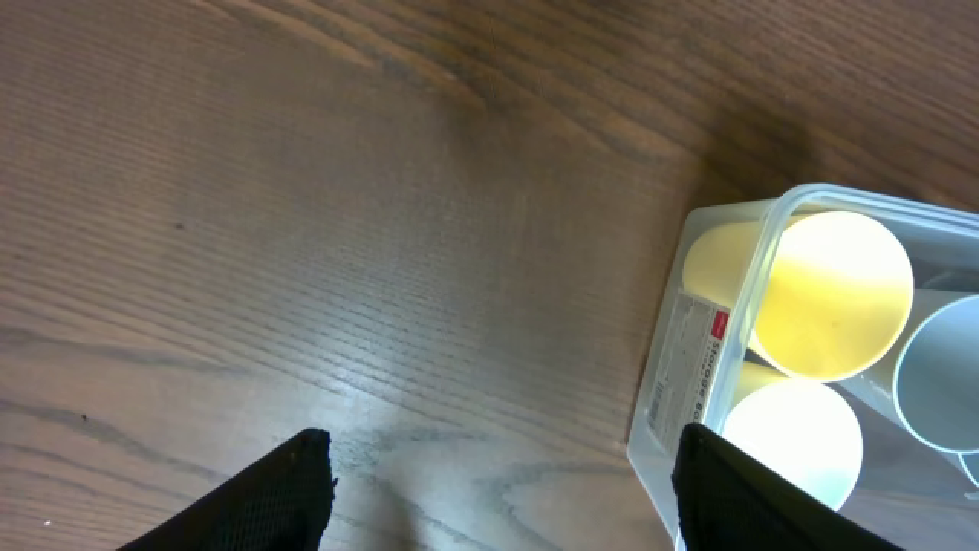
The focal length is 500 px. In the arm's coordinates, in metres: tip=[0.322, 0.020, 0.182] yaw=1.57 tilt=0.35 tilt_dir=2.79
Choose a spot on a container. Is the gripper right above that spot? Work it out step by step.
Container: at (701, 335)
Spot straight below the gripper: (450, 291)
Error right in the image ~ 0.116 m
Error up in the image ~ -0.012 m
Image right, in the arm's axes = (cos(yaw), sin(yaw)) = (cos(1.57), sin(1.57)) = (0.001, 1.000)
Image up, in the arm's axes = (-sin(yaw), cos(yaw)) = (-1.000, 0.001)
Move = error right * image right + error up * image up = 0.116 * (0.001, 1.000) + (-0.012) * (-1.000, 0.001) = (0.012, 0.116) m
Goal = tip + move = (0.322, 0.020) + (0.012, 0.116) = (0.334, 0.136) m
Distance to move = sqrt(0.012**2 + 0.116**2) = 0.117 m
Lined up (within 0.02 m)? 0.117 >= 0.02, so no
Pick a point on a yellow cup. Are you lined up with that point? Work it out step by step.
Yellow cup: at (834, 308)
Spot straight below the gripper: (450, 291)
Error right in the image ~ 0.182 m
Error up in the image ~ 0.001 m
Image right, in the arm's axes = (cos(yaw), sin(yaw)) = (cos(1.57), sin(1.57)) = (0.001, 1.000)
Image up, in the arm's axes = (-sin(yaw), cos(yaw)) = (-1.000, 0.001)
Move = error right * image right + error up * image up = 0.182 * (0.001, 1.000) + 0.001 * (-1.000, 0.001) = (-0.001, 0.182) m
Goal = tip + move = (0.322, 0.020) + (-0.001, 0.182) = (0.321, 0.202) m
Distance to move = sqrt((-0.001)**2 + 0.182**2) = 0.182 m
Lined up (within 0.02 m)? 0.182 >= 0.02, so no
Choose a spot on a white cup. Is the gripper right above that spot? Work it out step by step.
White cup: at (920, 384)
Spot straight below the gripper: (450, 291)
Error right in the image ~ 0.227 m
Error up in the image ~ -0.037 m
Image right, in the arm's axes = (cos(yaw), sin(yaw)) = (cos(1.57), sin(1.57)) = (0.001, 1.000)
Image up, in the arm's axes = (-sin(yaw), cos(yaw)) = (-1.000, 0.001)
Move = error right * image right + error up * image up = 0.227 * (0.001, 1.000) + (-0.037) * (-1.000, 0.001) = (0.037, 0.227) m
Goal = tip + move = (0.322, 0.020) + (0.037, 0.227) = (0.359, 0.247) m
Distance to move = sqrt(0.037**2 + 0.227**2) = 0.230 m
Lined up (within 0.02 m)? 0.230 >= 0.02, so no
